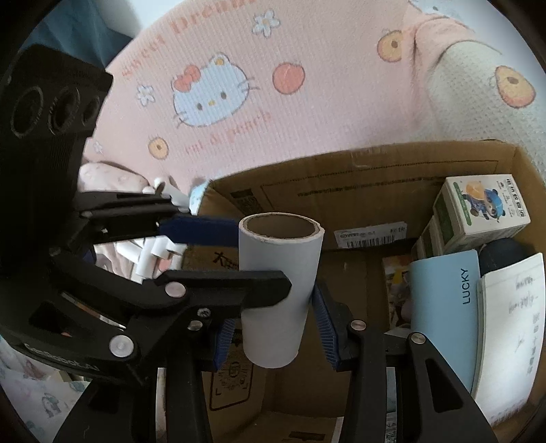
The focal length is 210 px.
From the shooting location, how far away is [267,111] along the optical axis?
0.358m

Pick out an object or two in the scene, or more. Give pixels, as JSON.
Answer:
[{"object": "carton", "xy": [375, 177]}, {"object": "notebook", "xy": [443, 307]}]

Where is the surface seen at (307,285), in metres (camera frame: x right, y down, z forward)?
(0.017, 0.028, 0.104)

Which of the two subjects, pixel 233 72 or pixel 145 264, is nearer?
pixel 233 72

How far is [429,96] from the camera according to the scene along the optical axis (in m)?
0.218

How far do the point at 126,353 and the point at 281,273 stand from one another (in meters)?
0.070

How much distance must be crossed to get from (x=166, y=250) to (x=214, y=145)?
0.253 meters

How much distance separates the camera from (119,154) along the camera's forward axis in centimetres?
47.1

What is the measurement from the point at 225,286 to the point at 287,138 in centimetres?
36.1

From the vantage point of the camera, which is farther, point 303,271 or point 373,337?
point 303,271

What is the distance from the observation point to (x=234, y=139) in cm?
41.2

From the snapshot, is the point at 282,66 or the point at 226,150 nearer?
the point at 282,66

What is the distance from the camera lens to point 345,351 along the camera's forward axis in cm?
6.7

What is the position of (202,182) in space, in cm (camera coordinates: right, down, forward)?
(-18.0, -12.1, 50.0)

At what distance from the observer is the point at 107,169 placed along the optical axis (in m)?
0.471

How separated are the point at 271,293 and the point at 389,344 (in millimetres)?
57

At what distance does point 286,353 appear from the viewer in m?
0.118

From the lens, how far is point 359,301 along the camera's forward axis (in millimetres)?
251
